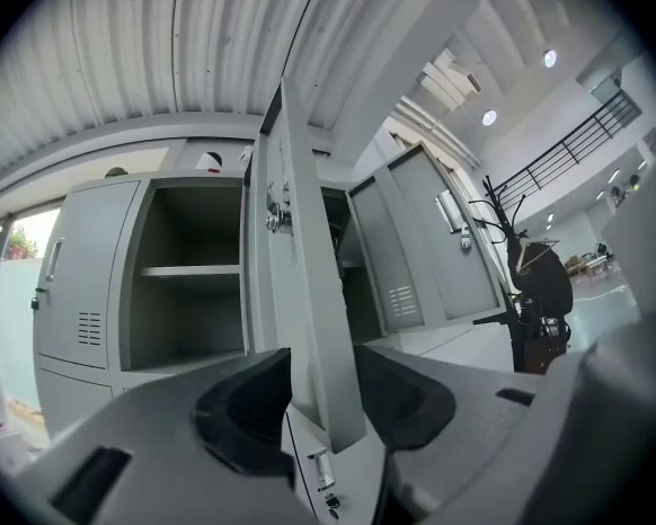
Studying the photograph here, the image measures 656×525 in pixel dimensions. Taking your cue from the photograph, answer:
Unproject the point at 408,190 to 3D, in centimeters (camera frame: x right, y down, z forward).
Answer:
(19.6, -17.3, 37.7)

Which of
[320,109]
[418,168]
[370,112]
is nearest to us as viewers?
[418,168]

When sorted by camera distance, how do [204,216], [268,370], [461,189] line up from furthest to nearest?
[461,189], [204,216], [268,370]

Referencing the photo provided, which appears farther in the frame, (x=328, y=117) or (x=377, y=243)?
(x=328, y=117)

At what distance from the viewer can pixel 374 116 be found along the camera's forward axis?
0.96 m

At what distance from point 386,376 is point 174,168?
1.29 meters

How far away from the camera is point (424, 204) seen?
1.143 feet

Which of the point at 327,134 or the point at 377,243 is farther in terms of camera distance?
the point at 327,134

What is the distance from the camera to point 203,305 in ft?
1.75

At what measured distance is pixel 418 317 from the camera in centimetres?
32.8

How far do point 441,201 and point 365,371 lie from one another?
0.38 metres

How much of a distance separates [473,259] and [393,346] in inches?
10.03

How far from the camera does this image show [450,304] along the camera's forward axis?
0.29 metres

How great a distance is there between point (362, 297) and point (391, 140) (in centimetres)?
256.2

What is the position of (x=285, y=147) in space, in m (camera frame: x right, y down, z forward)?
(-0.032, -0.091, 0.117)

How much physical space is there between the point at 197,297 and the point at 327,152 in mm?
1365

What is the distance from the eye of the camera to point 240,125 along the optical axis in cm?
88.7

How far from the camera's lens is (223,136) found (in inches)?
35.63

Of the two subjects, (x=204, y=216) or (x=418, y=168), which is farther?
(x=204, y=216)

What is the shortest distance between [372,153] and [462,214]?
1730 millimetres

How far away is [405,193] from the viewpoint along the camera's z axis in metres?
0.38

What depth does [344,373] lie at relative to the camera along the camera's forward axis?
0.263 ft

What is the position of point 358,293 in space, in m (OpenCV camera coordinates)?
(0.095, 0.095, 0.512)
